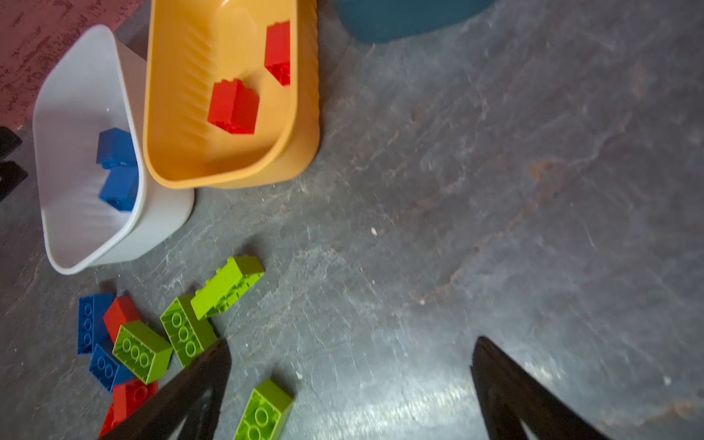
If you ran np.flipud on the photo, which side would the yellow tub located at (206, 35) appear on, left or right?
left
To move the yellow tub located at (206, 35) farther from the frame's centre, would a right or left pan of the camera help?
right
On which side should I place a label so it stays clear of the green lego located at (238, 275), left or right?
right
